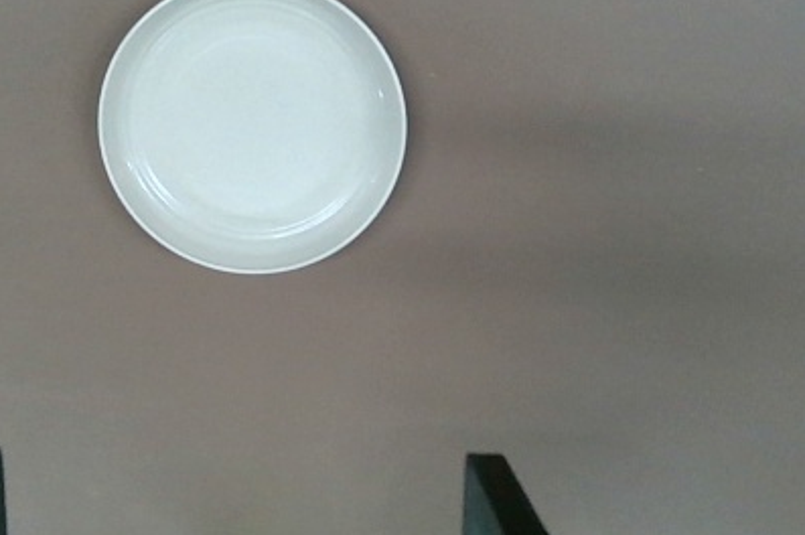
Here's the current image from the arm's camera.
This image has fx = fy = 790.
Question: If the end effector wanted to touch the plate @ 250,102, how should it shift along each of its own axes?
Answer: 0.6 in left; 2.9 in up; 14.5 in forward

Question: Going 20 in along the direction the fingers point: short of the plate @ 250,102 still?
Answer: No

